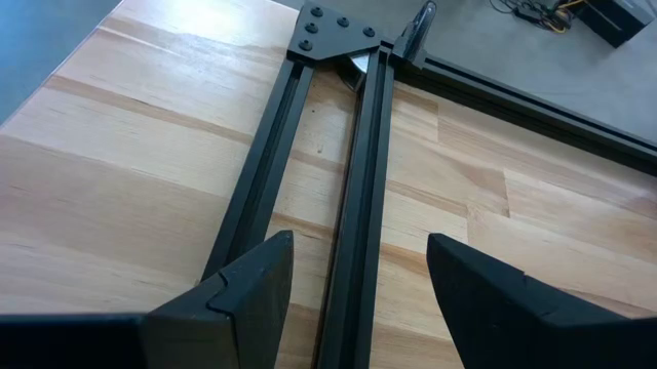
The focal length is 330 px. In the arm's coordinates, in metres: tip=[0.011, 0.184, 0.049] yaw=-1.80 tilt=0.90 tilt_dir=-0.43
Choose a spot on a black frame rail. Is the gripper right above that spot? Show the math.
Black frame rail: pixel (353, 154)
Spot straight below the gripper: (330, 280)
Gap right in the image ≈ 0.012 m
Gap up in the image ≈ 0.070 m
Image right, in the arm's axes = (cos(yaw), sin(yaw)) = (cos(-1.80), sin(-1.80)) = (-0.227, -0.974)
Image up, in the arm's axes = (-sin(yaw), cos(yaw)) = (0.974, -0.227)
Move = gap right × image right + gap up × image up = 0.012 × (-0.227, -0.974) + 0.070 × (0.974, -0.227) = (0.065, -0.028) m
Goal = tip + move = (0.011, 0.184) + (0.065, -0.028) = (0.076, 0.156) m
Length of the move = √(0.065² + (-0.028)²) = 0.071 m
Lined up (within 0.02 m)? 0.071 ≥ 0.02, so no
